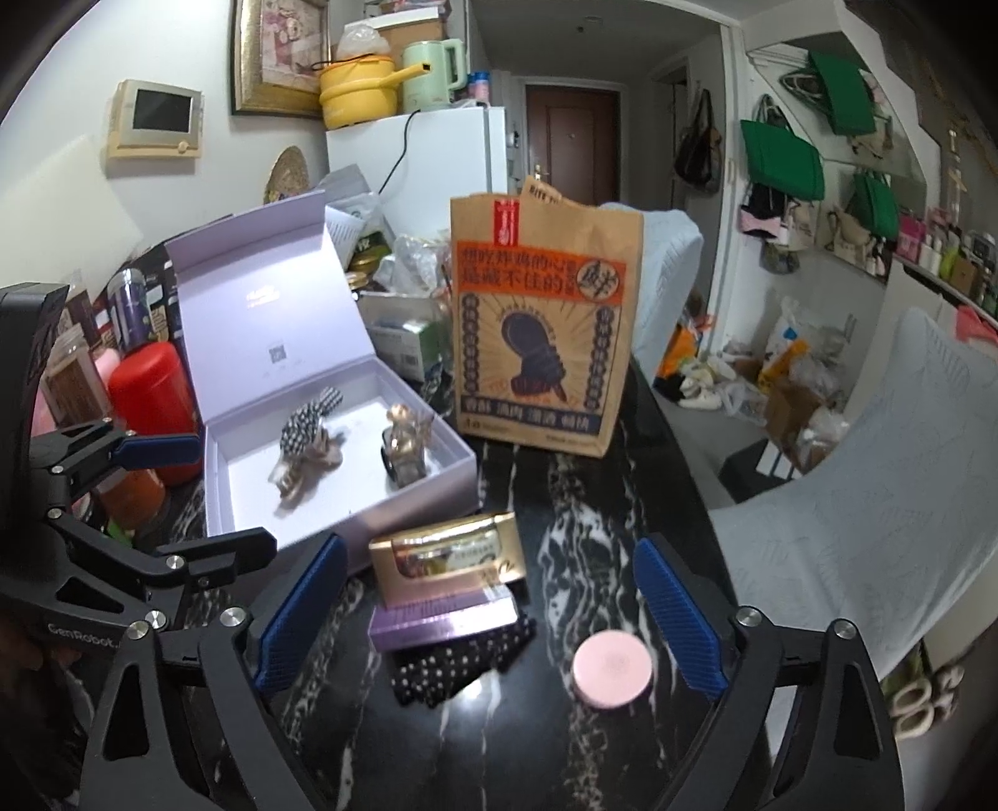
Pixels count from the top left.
Q: If the brown paper bag at (546, 269) were tagged 'small' and the round pink compact tagged 'large', would the tags be wrong?
A: Yes.
Q: Standing equally far from each, which of the round pink compact or the brown paper bag at (546, 269) would call for the shorter focal length to fill the shot?
A: The brown paper bag.
